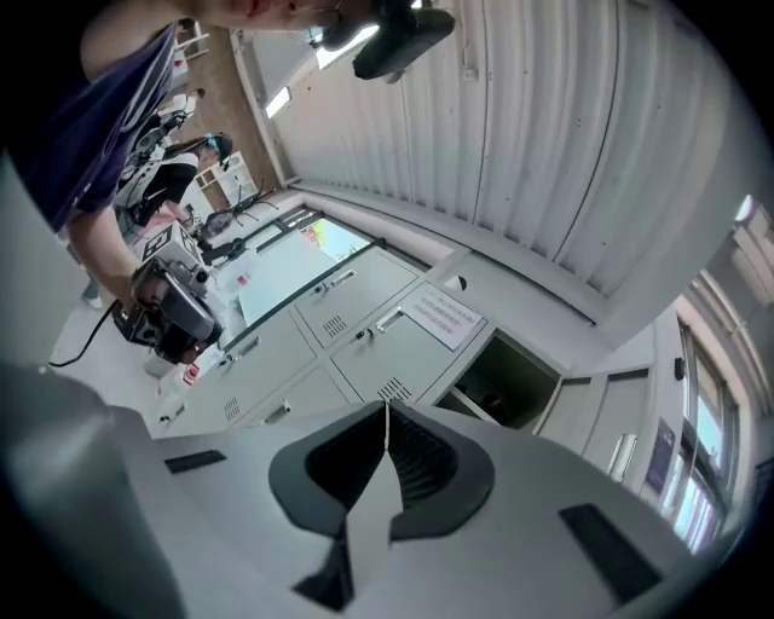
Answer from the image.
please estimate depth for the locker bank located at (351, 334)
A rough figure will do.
0.56 m.
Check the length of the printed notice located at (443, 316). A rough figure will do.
0.25 m.
